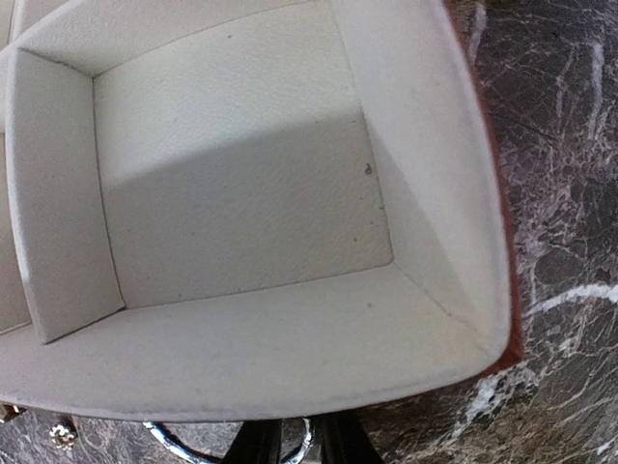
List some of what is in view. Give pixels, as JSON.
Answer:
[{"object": "bangle", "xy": [172, 442]}]

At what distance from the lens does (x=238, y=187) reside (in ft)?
0.283

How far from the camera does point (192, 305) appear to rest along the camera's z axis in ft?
0.272

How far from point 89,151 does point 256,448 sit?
0.307ft

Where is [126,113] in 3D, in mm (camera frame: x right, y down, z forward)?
(-53, -36, 87)

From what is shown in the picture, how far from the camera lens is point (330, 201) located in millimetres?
84

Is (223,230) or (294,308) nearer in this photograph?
(294,308)

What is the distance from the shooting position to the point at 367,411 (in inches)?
3.74

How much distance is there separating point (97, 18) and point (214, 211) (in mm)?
62

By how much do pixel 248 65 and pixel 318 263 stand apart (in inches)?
2.26

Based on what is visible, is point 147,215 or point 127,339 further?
point 147,215

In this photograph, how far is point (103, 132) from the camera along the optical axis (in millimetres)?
88

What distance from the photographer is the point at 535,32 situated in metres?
0.078

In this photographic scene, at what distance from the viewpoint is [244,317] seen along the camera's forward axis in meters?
0.064

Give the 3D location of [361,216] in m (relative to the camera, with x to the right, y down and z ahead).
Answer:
(0.016, -0.004, 0.084)

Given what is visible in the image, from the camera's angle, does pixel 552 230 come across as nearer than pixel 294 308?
No

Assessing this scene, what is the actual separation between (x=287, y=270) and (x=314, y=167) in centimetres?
2.8

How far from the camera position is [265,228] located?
0.284 feet
